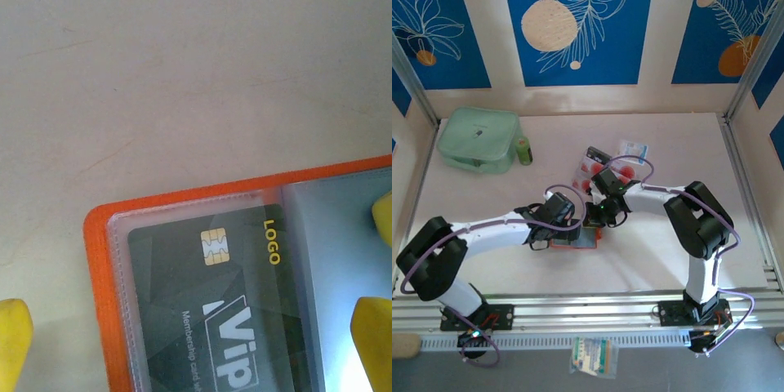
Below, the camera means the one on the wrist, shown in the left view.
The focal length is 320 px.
(1) What left/right and up/down correction puts the dark card marked VIP seen at (x=226, y=326) dead ahead of the jaws? (Unit: meters)
Solution: right: 0.013 m, down: 0.017 m
(2) Compute the lateral displacement of the orange card holder seen at (x=96, y=270) from the center of the fingertips.
a) left: 0.033 m
b) right: 0.033 m
Solution: a)
(3) What's the approach distance from the fingertips to the orange card holder seen at (x=96, y=270)?
a) 0.021 m
b) 0.037 m
c) 0.065 m
Solution: a)
